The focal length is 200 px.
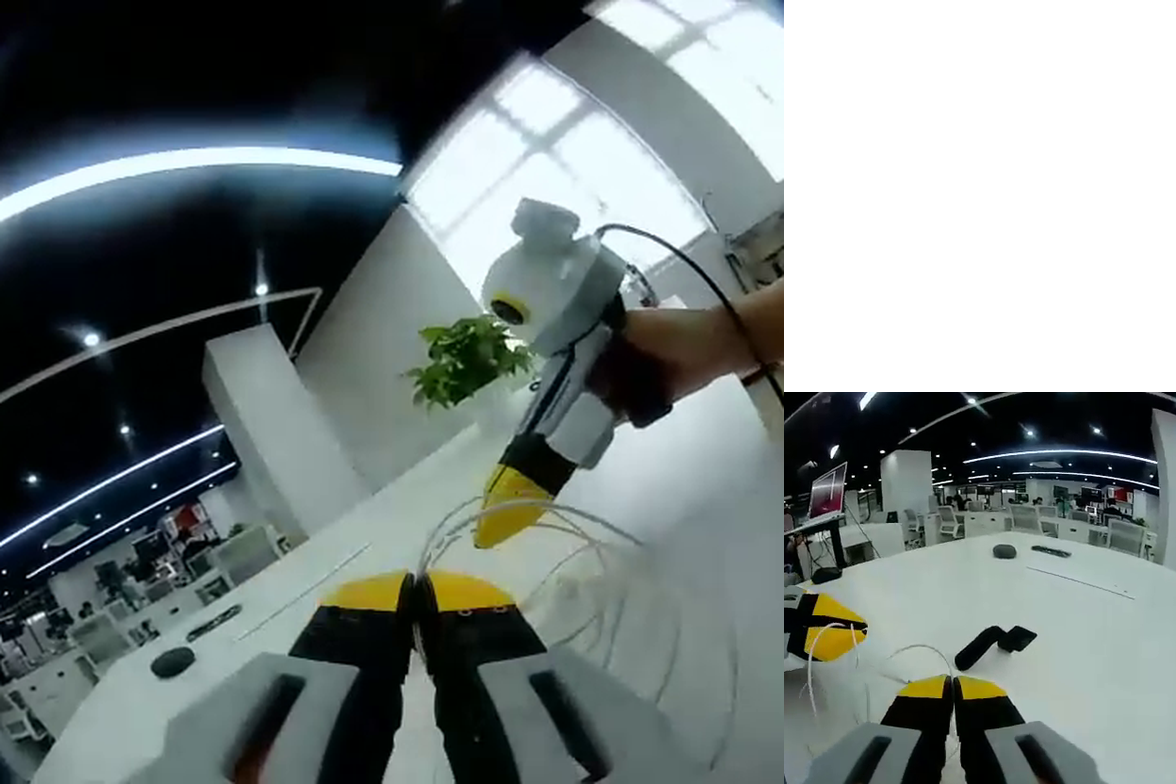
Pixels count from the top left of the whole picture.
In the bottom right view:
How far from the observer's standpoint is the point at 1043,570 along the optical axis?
0.515 metres

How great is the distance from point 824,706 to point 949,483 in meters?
5.884

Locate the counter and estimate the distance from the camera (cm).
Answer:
[1103, 649], 22.4 cm

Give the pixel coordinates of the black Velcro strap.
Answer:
(982, 645)

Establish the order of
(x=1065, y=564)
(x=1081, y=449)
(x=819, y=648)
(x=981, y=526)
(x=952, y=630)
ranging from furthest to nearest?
(x=1081, y=449) > (x=981, y=526) > (x=1065, y=564) > (x=952, y=630) > (x=819, y=648)

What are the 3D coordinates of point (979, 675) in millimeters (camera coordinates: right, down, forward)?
(1, 91, 195)

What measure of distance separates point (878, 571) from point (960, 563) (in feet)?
0.778

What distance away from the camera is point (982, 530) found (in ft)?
9.428

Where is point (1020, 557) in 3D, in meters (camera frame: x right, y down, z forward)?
(0.130, -0.098, 0.627)

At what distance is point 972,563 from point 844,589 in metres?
0.347

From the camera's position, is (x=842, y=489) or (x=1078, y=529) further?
(x=1078, y=529)

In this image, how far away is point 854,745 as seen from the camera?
0.041 metres

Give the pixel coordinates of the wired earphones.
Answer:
[809, 668]

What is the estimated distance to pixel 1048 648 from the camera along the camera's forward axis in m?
0.234

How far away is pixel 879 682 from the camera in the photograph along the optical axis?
173 millimetres

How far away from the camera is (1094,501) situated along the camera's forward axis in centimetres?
397.4

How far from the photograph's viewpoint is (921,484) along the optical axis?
161.43 inches

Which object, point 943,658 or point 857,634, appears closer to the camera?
point 857,634

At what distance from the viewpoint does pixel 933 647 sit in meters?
0.225

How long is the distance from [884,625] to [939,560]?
1.150ft
